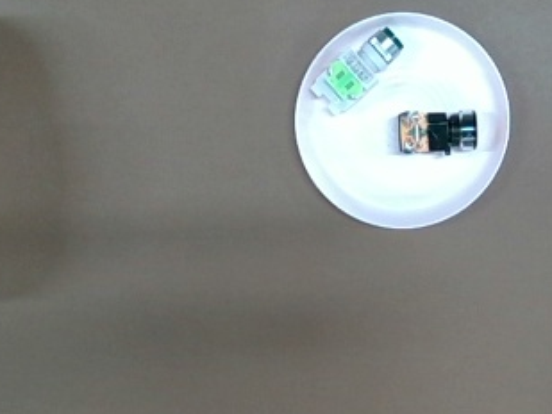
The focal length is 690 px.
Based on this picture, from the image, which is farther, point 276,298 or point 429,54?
point 276,298

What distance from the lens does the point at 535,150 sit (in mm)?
584

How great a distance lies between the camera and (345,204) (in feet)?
1.993

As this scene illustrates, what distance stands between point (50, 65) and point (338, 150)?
26.7 centimetres

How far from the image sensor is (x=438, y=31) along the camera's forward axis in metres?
0.579

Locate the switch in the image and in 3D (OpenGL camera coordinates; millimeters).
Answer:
(436, 132), at (137, 63, -576)

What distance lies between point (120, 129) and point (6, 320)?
214mm

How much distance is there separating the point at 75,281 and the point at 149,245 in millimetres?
78

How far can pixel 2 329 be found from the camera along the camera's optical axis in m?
0.690

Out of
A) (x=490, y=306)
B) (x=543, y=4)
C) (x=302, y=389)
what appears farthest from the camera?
(x=302, y=389)

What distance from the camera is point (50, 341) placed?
0.683 m

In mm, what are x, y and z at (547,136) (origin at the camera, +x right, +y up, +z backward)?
(238, 62, -581)

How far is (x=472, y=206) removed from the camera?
59.9 cm

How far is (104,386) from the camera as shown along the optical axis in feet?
2.228

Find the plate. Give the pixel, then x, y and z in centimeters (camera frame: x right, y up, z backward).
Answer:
(409, 190), at (12.0, 1.5, -60.6)

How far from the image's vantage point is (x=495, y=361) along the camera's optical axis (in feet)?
2.007

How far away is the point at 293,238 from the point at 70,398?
0.267m

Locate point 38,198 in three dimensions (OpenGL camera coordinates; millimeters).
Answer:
(-213, 7, -668)

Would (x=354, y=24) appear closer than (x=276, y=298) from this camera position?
Yes
